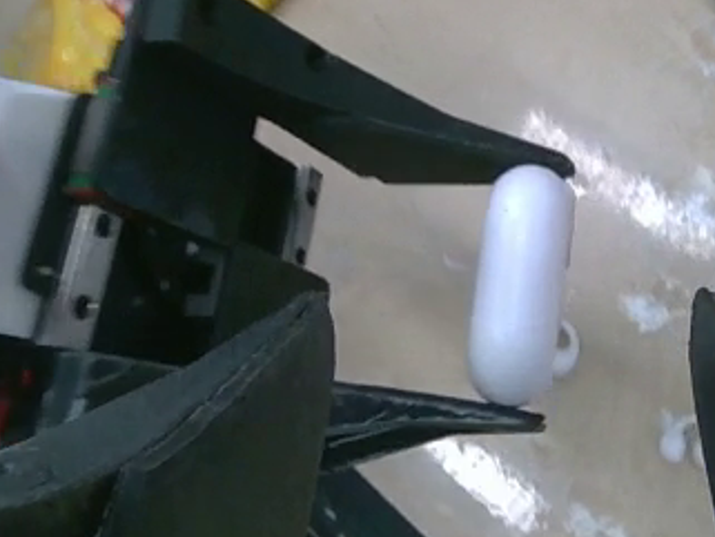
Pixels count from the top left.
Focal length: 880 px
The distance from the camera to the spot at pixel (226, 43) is 22.1 cm.
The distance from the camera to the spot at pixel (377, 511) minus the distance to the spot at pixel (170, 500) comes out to 33.2 cm.
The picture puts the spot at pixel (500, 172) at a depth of 25.3 cm.
